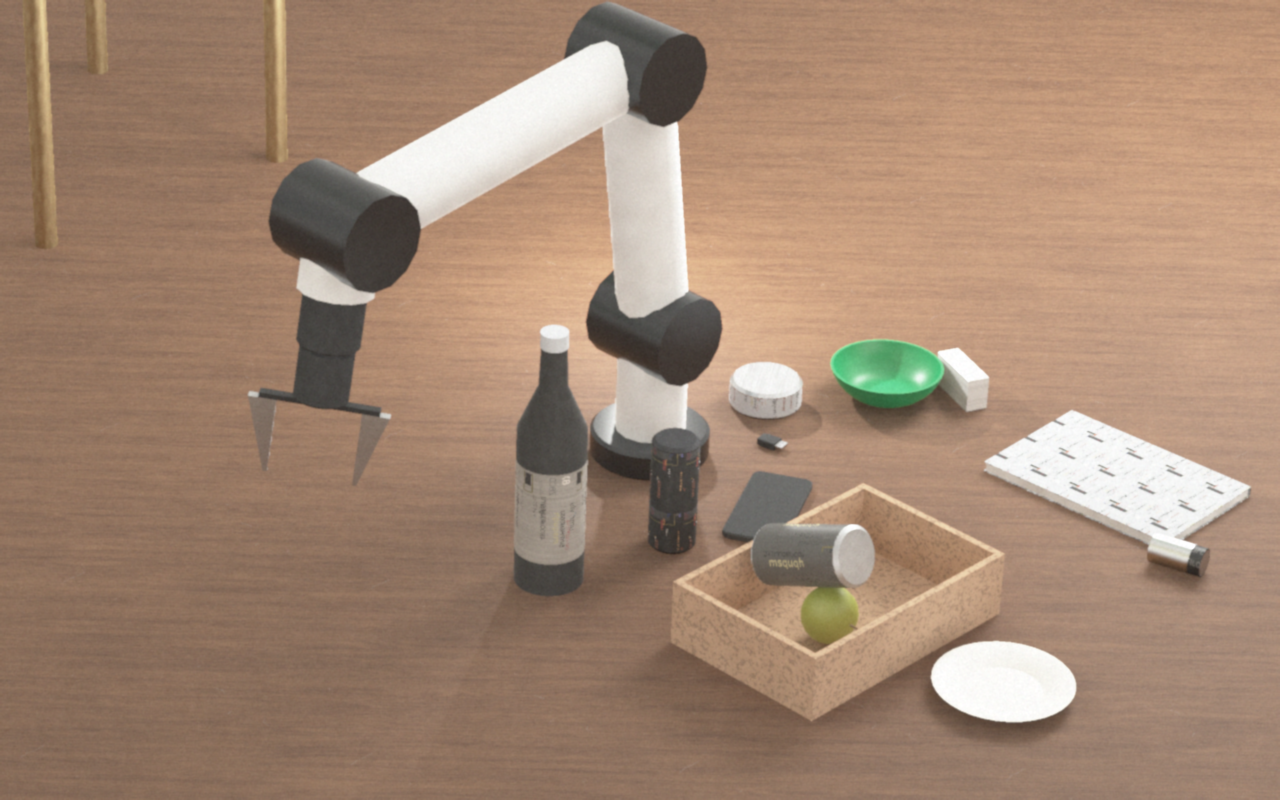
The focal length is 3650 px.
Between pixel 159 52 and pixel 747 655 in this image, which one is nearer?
pixel 747 655

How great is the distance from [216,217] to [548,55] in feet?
2.246

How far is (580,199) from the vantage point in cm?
476.2

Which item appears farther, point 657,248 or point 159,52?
point 159,52

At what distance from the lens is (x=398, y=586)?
12.863 feet

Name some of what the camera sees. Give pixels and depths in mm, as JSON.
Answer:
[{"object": "plug", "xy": [771, 442], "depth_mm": 4201}, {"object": "can", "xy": [812, 555], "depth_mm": 3789}]

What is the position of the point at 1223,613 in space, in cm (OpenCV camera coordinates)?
(62.8, 23.0, 393.0)

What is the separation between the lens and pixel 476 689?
12.311 ft

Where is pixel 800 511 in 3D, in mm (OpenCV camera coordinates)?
(179, 125, 4083)

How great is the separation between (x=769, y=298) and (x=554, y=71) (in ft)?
2.541

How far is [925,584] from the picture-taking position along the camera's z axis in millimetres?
3955

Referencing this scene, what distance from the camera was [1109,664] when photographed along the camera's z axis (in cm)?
383.4

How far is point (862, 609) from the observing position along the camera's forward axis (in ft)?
12.816

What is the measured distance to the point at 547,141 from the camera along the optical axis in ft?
12.464

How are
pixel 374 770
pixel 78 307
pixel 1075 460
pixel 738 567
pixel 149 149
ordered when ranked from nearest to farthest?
1. pixel 374 770
2. pixel 738 567
3. pixel 1075 460
4. pixel 78 307
5. pixel 149 149

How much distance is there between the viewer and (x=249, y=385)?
4.297 meters

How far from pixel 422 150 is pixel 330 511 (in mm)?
518

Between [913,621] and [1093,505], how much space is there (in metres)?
0.392
